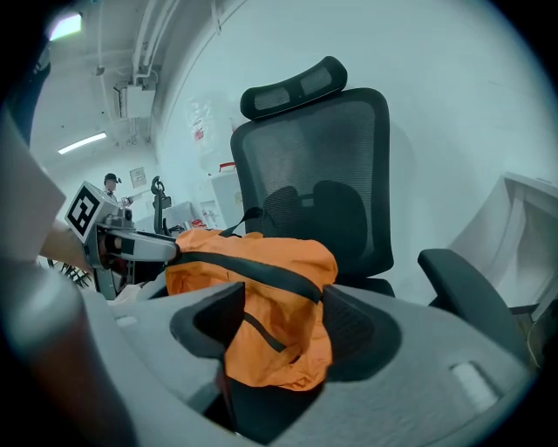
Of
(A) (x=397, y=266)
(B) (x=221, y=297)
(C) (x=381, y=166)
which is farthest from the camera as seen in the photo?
(A) (x=397, y=266)

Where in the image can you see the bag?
(274, 328)

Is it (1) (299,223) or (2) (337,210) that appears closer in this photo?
(2) (337,210)

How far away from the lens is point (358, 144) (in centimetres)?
30.4

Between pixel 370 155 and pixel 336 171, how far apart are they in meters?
0.105

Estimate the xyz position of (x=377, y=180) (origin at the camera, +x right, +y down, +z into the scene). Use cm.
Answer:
(24.8, -10.2, 29.2)

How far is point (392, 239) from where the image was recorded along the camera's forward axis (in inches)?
16.86

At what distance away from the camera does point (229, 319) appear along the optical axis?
6.8cm

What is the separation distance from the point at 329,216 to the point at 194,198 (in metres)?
1.810

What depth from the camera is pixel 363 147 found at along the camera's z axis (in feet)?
0.986

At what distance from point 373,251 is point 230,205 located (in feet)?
2.046

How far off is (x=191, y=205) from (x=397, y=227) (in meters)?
2.305

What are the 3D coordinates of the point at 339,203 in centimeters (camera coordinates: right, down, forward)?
(15.5, -4.2, 33.5)

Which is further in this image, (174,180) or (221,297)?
(174,180)

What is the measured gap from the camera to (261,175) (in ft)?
1.459

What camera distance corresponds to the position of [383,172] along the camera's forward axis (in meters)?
0.282

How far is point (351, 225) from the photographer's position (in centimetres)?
33.2

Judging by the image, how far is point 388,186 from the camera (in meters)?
0.278
